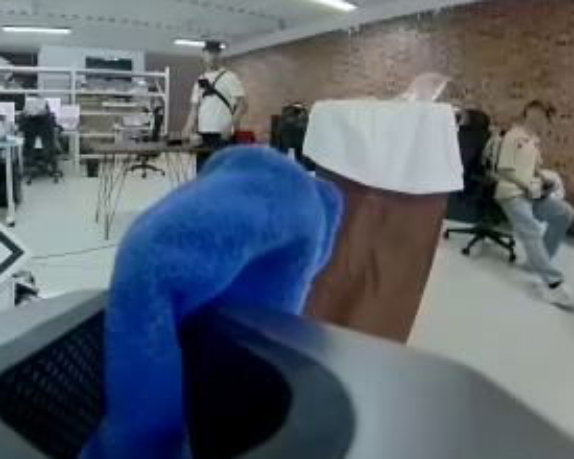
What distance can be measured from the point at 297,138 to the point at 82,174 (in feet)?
10.501

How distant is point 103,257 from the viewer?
6.470 feet

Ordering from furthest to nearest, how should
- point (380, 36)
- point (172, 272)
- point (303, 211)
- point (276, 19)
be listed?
point (276, 19) > point (380, 36) > point (303, 211) > point (172, 272)

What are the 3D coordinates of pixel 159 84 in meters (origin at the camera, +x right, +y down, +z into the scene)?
(-1.841, -2.204, 4.205)

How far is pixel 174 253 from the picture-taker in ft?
0.270

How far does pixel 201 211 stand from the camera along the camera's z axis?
8.7 cm

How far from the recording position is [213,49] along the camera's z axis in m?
2.527

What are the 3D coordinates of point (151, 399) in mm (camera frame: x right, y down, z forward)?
(-34, 51, 85)

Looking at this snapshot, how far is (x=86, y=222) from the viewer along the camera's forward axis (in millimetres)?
2460

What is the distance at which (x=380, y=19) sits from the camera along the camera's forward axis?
160.43 inches

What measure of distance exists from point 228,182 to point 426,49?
4651 millimetres

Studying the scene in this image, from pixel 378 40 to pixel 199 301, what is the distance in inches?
198.64

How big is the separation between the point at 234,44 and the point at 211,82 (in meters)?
3.621

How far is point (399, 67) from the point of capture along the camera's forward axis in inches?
160.82

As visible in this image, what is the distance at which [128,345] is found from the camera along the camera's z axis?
0.260 ft

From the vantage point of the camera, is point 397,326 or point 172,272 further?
point 397,326

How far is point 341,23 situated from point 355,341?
5423 mm

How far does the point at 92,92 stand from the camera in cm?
360.4

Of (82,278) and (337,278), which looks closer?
(337,278)

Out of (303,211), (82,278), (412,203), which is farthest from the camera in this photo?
(82,278)

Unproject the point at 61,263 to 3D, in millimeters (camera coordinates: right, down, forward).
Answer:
(-1429, 312, 1761)

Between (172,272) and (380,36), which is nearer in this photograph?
(172,272)

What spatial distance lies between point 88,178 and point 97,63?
1.832 m
